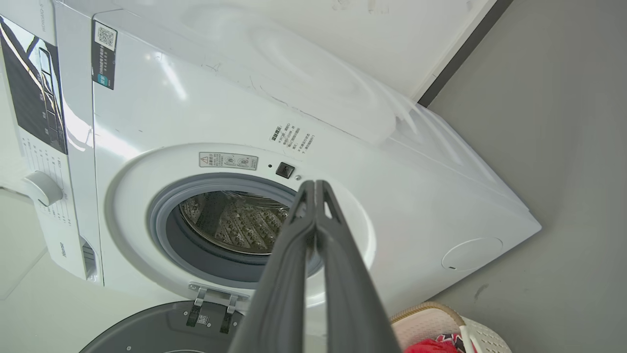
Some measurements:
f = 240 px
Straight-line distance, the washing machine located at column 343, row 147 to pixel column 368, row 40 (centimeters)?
around 61.9cm

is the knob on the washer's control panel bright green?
No, the knob is white.

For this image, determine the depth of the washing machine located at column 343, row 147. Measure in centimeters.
around 30.5cm

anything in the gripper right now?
No, the gripper's fingers are closed together with nothing visible held.

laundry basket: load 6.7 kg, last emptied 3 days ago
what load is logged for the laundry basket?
The laundry basket's load is logged as 6.7 kg.

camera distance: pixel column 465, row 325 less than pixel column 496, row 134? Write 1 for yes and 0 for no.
1

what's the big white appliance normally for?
Washing clothes.

